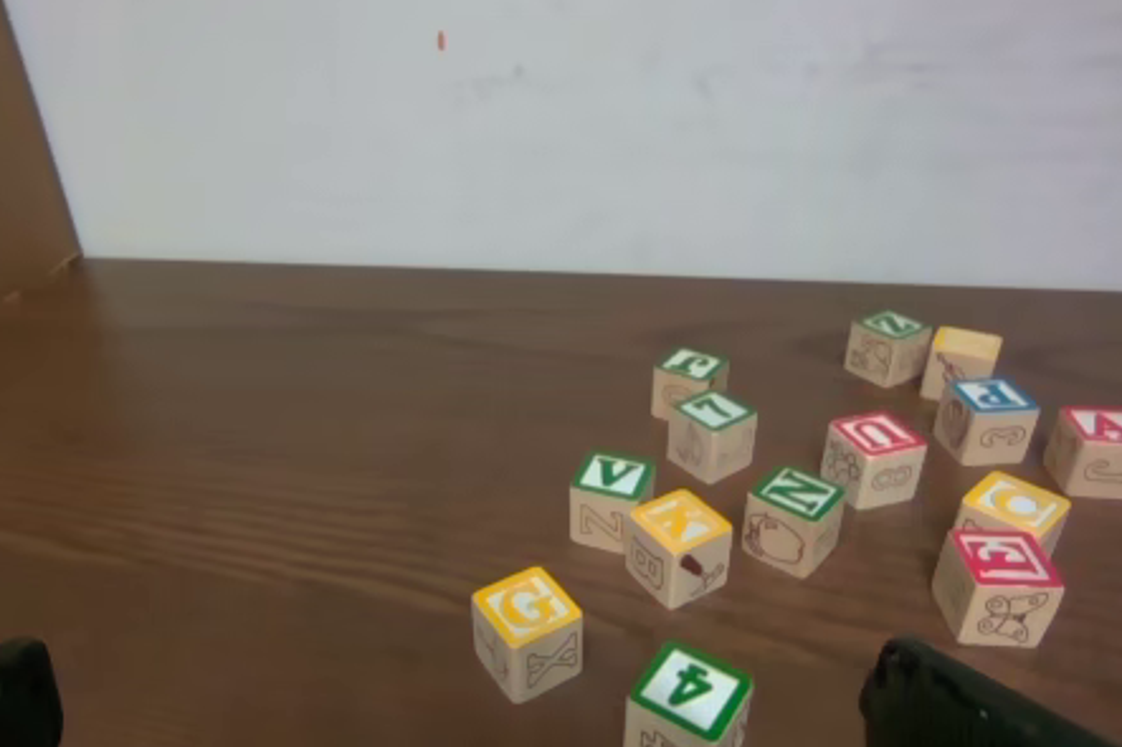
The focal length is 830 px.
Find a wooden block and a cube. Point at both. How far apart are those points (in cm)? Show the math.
Wooden block: at (687, 712), depth ≈ 25.0 cm
Cube: at (996, 583), depth ≈ 28.4 cm
Offset in the image plane ≈ 12.2 cm
Depth offset = 28.4 - 25.0 = 3.4 cm
Distance = √(offset in the image plane² + depth offset²) = √(12.2² + 3.4²) = 12.7 cm
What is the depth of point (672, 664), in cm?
26.6
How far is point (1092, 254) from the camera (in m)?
0.526
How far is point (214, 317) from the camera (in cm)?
60.1
